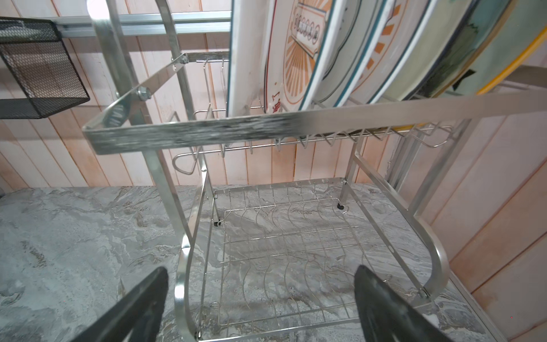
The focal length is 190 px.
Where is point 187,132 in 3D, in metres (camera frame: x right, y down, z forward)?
(-0.033, -0.015, 0.087)

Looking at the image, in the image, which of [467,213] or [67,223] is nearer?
[467,213]

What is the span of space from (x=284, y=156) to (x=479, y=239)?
0.414 metres

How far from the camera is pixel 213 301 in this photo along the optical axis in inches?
12.85

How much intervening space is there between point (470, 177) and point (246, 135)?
0.496 metres

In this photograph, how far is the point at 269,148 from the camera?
1.707ft

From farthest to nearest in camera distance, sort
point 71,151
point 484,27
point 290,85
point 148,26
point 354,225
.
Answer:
point 71,151, point 354,225, point 148,26, point 290,85, point 484,27

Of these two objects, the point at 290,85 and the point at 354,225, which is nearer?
the point at 290,85

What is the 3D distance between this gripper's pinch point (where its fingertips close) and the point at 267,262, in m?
0.309

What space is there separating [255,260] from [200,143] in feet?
1.132

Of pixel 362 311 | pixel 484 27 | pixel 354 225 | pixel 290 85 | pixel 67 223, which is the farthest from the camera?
pixel 67 223

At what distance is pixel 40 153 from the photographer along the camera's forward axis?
531mm

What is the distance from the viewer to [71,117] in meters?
0.482

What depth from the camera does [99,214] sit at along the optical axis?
491 millimetres

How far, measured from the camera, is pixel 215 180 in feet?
1.878

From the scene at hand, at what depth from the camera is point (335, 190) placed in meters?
0.530

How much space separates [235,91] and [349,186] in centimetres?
40.2

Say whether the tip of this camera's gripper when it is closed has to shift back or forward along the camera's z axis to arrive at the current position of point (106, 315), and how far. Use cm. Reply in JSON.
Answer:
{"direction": "back", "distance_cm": 3.6}

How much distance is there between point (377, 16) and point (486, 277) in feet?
1.639

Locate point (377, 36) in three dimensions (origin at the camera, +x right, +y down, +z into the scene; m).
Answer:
(0.059, -0.062, 0.097)

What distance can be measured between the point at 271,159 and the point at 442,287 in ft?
1.289

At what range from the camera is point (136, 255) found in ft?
1.310

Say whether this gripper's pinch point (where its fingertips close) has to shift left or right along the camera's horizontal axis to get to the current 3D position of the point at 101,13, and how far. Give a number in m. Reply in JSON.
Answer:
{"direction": "left", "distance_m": 0.096}

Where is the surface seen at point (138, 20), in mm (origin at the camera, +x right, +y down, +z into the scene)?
(-223, -254, 351)

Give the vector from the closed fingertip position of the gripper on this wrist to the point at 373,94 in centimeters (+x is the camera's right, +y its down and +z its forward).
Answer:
(8.0, -9.8, 3.8)

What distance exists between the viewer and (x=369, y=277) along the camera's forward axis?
3.19 inches

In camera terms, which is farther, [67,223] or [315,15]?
[67,223]
